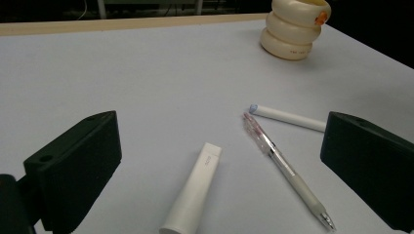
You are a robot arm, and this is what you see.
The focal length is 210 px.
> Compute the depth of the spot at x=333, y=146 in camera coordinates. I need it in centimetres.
8.8
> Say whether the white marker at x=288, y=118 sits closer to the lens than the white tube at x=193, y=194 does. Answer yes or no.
no
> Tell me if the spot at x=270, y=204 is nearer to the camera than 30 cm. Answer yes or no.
yes
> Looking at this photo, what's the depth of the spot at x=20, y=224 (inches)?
1.7
